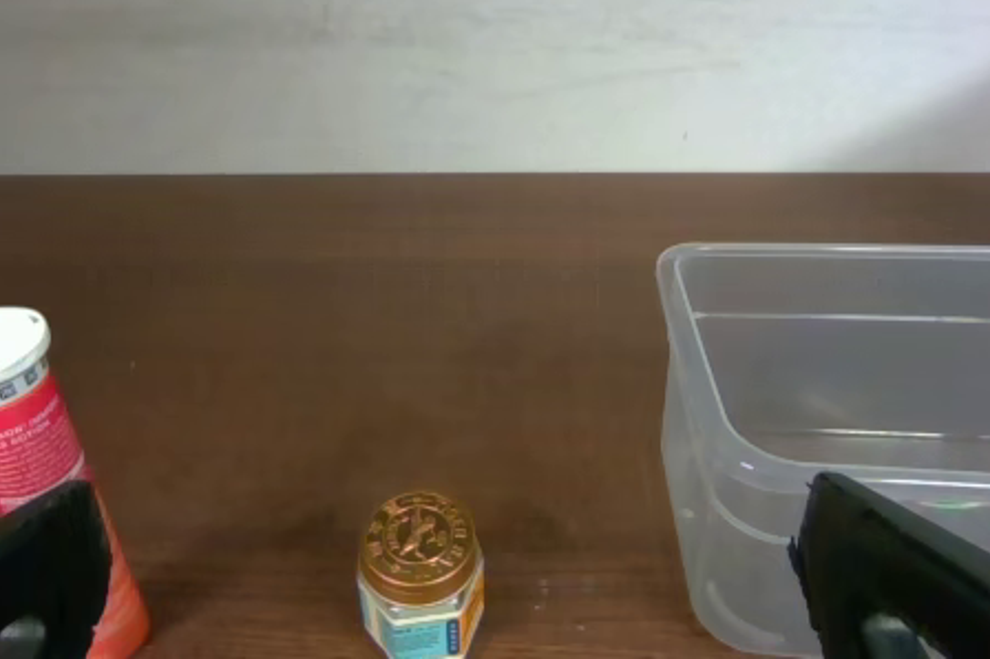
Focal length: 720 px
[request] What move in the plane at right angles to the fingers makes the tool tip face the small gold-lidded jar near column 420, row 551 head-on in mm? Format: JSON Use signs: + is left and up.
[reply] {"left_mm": 13, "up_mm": -119}
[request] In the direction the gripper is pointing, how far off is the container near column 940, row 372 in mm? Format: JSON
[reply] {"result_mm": 192}
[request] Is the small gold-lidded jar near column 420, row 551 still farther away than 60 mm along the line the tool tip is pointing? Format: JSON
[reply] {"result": true}
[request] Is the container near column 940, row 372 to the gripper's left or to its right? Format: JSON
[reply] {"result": "right"}
